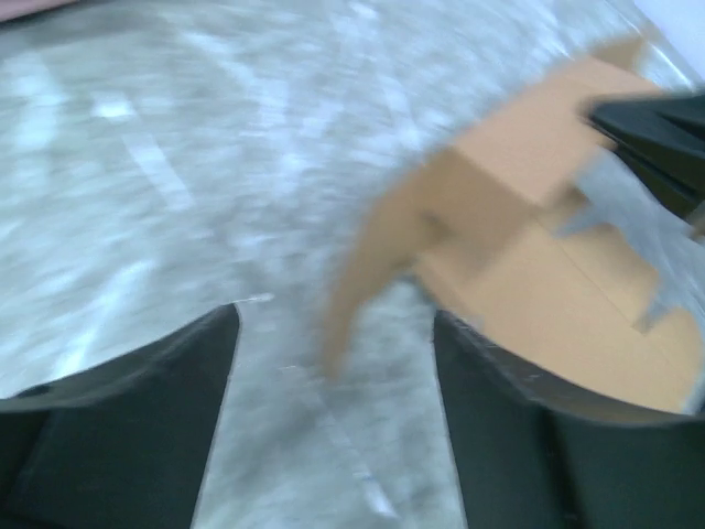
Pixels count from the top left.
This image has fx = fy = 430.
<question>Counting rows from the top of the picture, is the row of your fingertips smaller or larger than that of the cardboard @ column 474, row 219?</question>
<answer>larger</answer>
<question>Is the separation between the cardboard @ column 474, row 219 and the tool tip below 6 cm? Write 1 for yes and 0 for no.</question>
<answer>0</answer>
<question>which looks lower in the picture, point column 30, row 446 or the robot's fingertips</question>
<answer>point column 30, row 446</answer>
